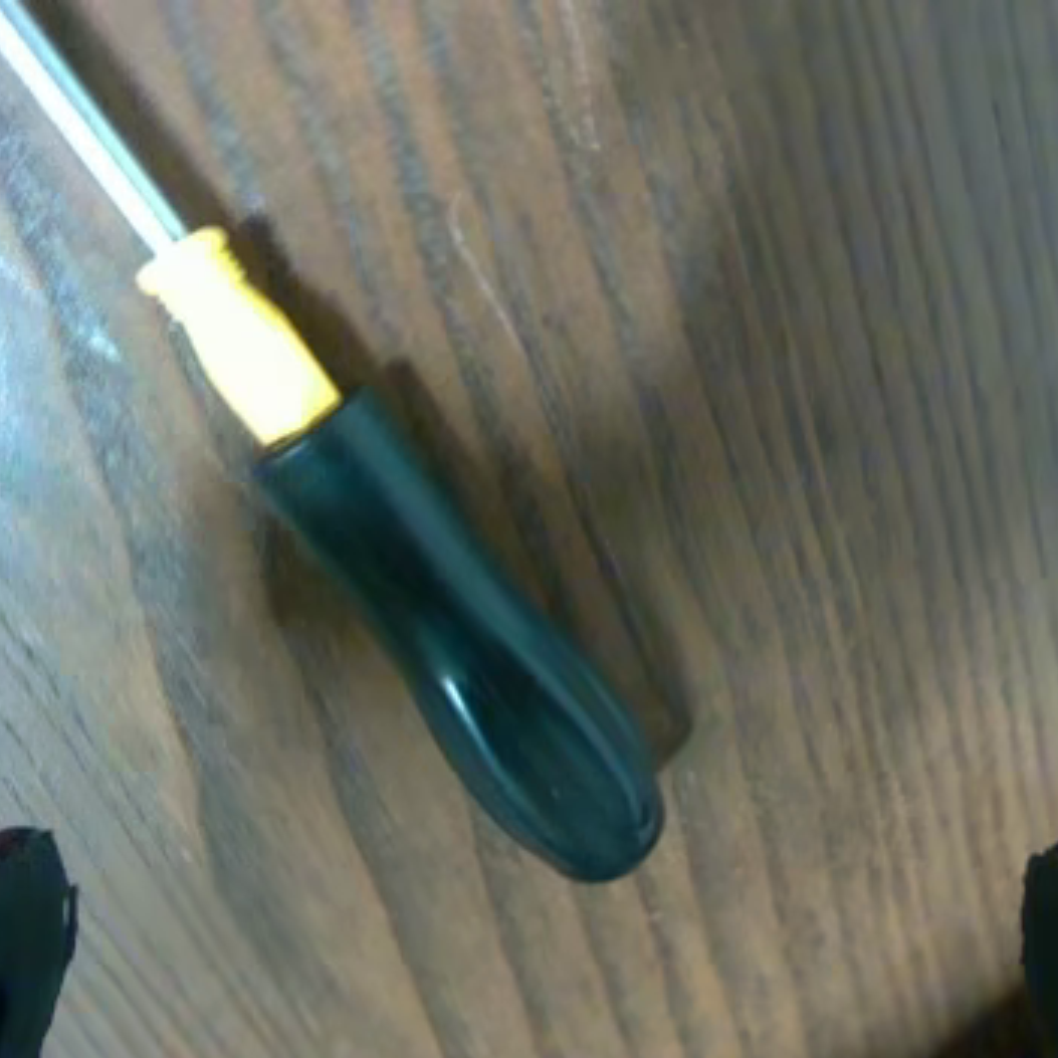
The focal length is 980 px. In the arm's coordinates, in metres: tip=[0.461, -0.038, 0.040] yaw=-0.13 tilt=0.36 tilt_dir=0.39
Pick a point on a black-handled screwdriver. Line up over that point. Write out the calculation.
Black-handled screwdriver: at (538, 736)
Going straight down, the gripper lands at: (465, 746)
Offset right in the image ~ 0.009 m
Offset up in the image ~ 0.000 m
Image right, in the arm's axes = (cos(yaw), sin(yaw)) = (cos(-0.13), sin(-0.13)) = (0.992, -0.130)
Image up, in the arm's axes = (-sin(yaw), cos(yaw)) = (0.130, 0.992)
Move = offset right * image right + offset up * image up = 0.009 * (0.992, -0.130) + 0.000 * (0.130, 0.992) = (0.009, -0.001) m
Goal = tip + move = (0.461, -0.038) + (0.009, -0.001) = (0.470, -0.039) m
Length of the move = sqrt(0.009**2 + (-0.001)**2) = 0.009 m
Lined up before moving (within 0.02 m)? 0.009 < 0.02, so yes
